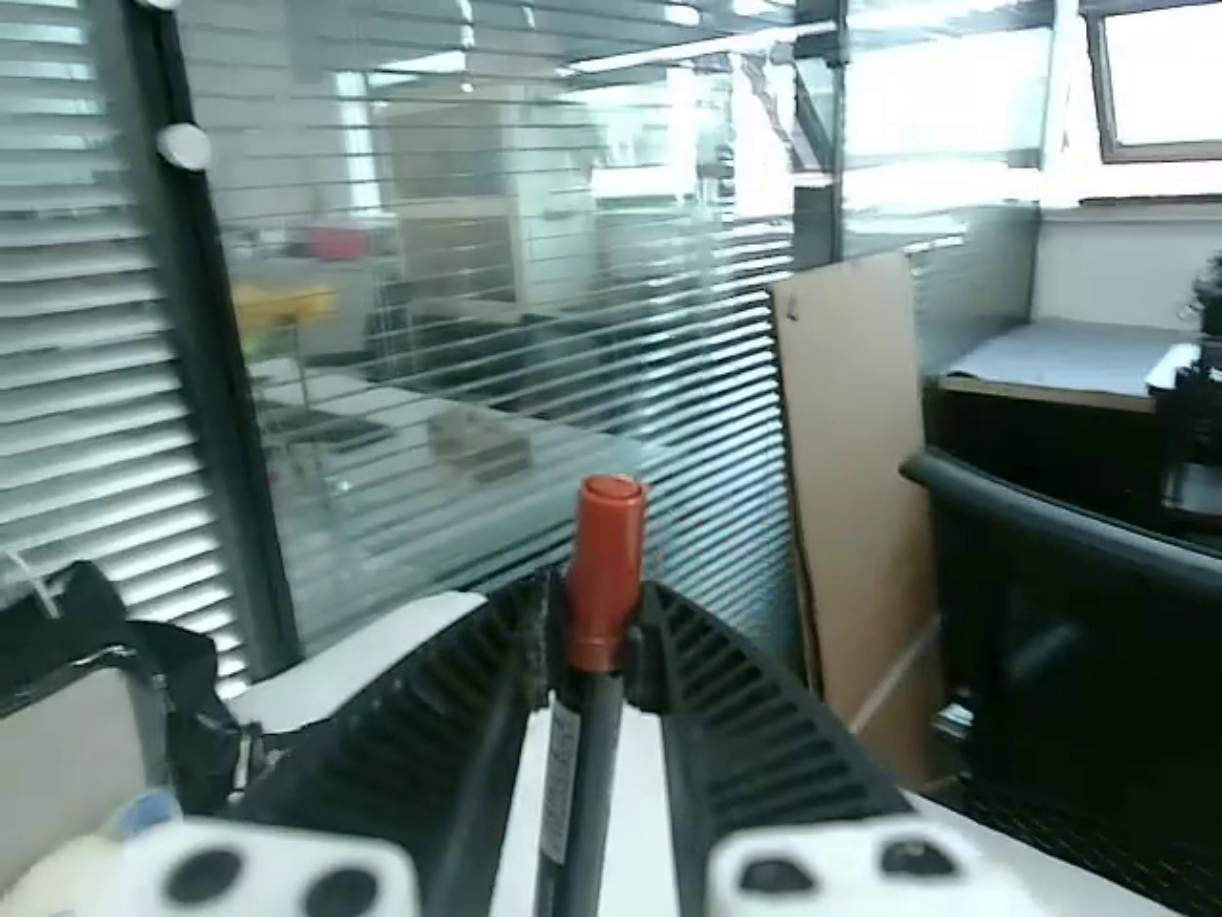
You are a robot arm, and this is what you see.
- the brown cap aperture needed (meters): 0.011
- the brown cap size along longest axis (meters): 0.030
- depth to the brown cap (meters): 0.128
